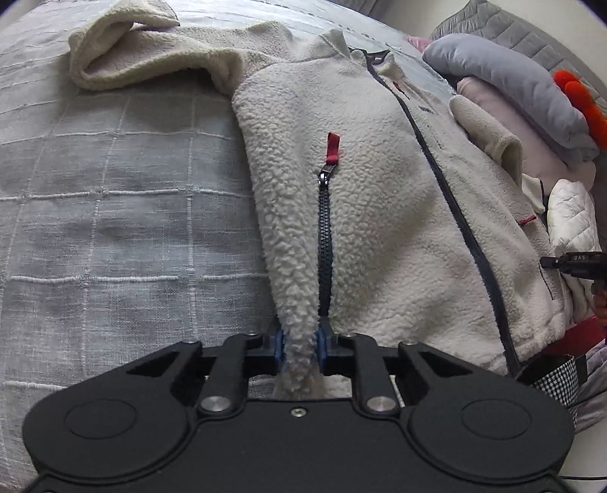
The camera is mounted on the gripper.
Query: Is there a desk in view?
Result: No
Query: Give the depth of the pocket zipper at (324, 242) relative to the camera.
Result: 17.4 centimetres
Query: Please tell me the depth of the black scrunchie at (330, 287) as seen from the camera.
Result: Not visible
